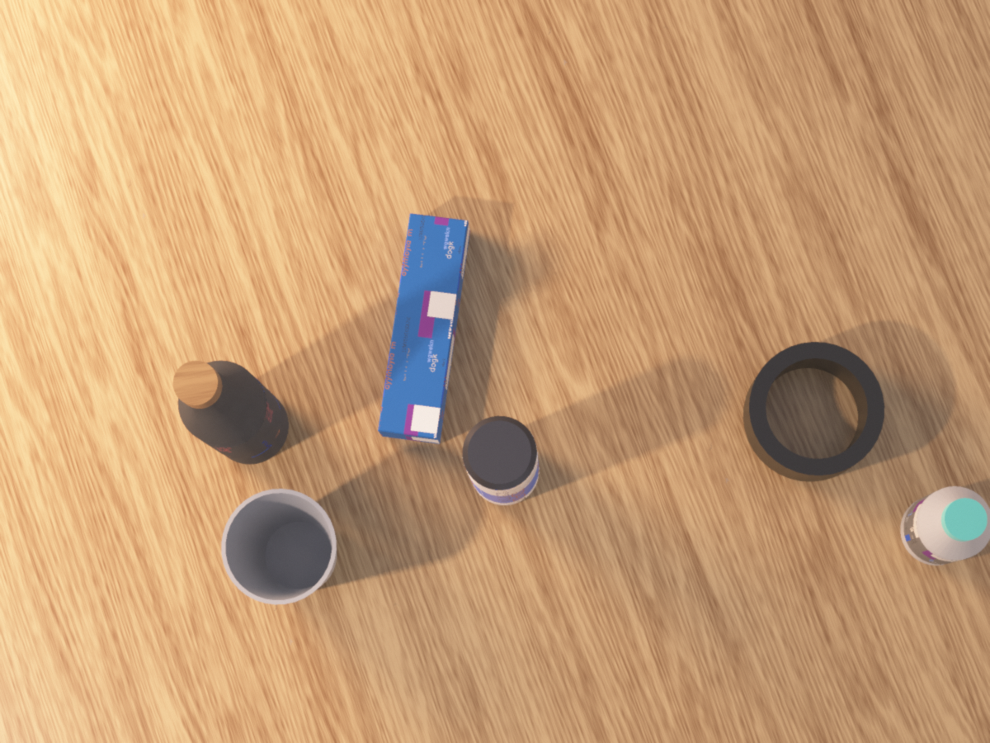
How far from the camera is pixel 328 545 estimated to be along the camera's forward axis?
1.490 m

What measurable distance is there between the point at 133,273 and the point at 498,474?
36.7 centimetres

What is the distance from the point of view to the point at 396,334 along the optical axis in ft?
4.853

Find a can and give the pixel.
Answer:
(502,460)

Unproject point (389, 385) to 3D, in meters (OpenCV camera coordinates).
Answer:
(-0.080, 0.011, 1.473)

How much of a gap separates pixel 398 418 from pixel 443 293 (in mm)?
103

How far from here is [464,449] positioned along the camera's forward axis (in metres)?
1.369

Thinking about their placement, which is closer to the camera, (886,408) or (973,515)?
(973,515)

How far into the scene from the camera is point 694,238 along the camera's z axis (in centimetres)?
152.1

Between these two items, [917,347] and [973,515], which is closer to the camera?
[973,515]

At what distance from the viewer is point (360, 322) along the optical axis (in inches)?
59.82

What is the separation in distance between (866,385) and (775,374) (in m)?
0.069

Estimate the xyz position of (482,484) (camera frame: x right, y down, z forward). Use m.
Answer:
(-0.009, 0.080, 1.365)

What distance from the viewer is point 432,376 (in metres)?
1.473

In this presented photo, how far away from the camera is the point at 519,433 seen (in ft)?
4.484

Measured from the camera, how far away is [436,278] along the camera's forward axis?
1485 millimetres

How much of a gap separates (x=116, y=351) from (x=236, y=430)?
209mm
